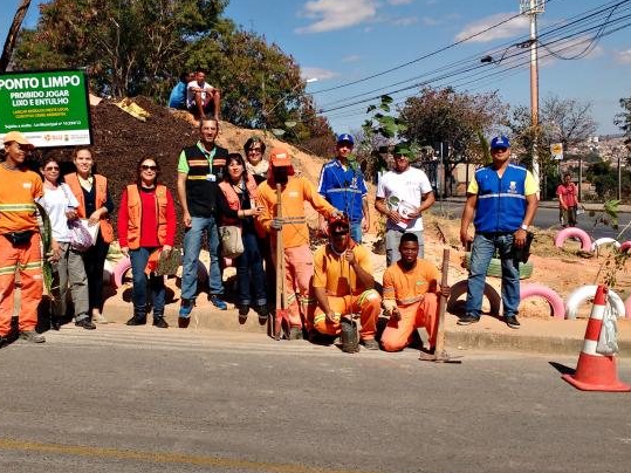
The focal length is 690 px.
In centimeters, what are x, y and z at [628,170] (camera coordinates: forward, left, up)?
(4148, -1840, 390)

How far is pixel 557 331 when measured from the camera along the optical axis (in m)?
6.88

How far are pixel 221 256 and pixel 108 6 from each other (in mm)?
27825

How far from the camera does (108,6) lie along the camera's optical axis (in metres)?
31.8

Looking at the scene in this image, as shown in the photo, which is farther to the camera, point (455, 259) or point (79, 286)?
point (455, 259)

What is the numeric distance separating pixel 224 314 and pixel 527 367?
10.5 ft

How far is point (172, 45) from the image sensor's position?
3440 cm

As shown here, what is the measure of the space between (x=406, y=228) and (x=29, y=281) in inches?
154

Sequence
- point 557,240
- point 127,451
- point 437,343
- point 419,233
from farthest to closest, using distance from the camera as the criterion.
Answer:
point 557,240 > point 419,233 > point 437,343 > point 127,451

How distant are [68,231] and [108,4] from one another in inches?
1100

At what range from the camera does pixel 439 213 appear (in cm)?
1830

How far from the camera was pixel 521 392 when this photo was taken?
17.6 feet

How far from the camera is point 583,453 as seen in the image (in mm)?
4153

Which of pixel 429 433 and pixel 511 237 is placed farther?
pixel 511 237

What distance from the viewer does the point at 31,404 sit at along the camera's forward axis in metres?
4.75

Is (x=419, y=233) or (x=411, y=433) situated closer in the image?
(x=411, y=433)

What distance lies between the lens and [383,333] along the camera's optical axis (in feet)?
22.1

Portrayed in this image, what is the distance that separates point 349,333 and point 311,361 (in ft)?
1.59

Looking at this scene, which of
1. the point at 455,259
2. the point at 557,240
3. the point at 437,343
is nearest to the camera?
the point at 437,343

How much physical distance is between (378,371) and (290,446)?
184 cm

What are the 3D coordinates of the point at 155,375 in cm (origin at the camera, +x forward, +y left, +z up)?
(555, 130, -113)

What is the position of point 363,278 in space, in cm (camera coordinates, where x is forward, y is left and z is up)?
(656, -45, -39)

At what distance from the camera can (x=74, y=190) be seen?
276 inches
